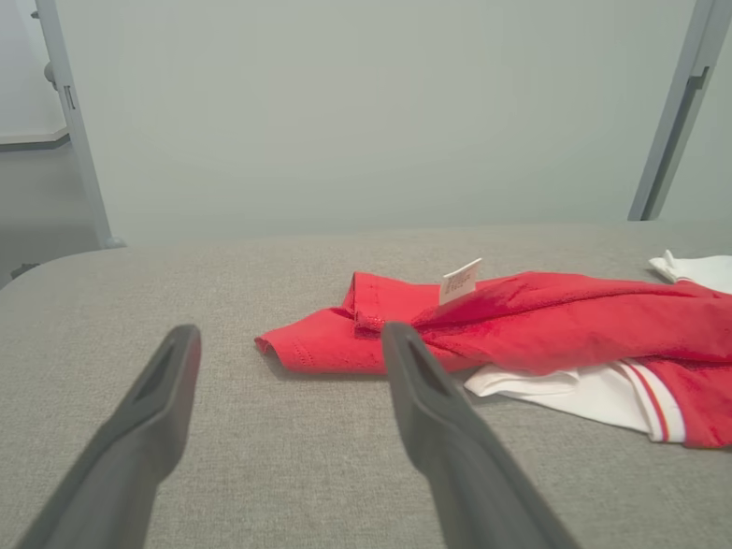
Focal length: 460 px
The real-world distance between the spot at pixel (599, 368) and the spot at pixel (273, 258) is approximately 29.9 cm.
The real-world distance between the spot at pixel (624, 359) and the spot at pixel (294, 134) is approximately 61.5 cm.
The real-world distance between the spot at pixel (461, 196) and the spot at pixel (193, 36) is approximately 51.8 cm.
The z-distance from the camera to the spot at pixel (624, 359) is 31.2 cm.
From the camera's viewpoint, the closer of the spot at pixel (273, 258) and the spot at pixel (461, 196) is the spot at pixel (273, 258).
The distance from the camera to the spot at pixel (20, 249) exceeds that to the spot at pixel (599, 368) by 108.0 cm.
